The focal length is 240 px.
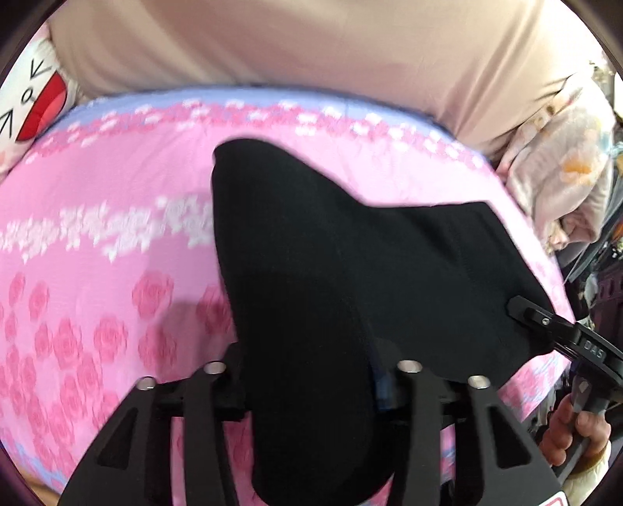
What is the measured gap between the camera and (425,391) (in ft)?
0.21

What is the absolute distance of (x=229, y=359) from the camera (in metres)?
0.09

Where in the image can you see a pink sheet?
[97, 233]

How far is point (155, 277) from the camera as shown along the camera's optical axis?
174 mm

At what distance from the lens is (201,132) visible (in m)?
0.31

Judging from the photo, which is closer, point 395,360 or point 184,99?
point 395,360

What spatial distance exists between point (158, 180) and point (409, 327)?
305 millimetres

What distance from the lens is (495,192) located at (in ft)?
1.59

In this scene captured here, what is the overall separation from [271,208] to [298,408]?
0.11m

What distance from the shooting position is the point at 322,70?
401mm

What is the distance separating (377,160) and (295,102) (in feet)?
0.78

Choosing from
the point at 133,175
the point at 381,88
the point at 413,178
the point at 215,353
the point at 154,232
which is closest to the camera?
the point at 215,353

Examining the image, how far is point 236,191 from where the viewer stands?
147 mm

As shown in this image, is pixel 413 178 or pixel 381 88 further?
pixel 381 88

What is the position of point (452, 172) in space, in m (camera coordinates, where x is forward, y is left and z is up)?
(0.444, -0.311, 0.196)

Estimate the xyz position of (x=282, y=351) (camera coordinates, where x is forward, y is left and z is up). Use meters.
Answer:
(0.088, 0.011, -0.035)

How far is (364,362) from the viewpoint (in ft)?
0.29
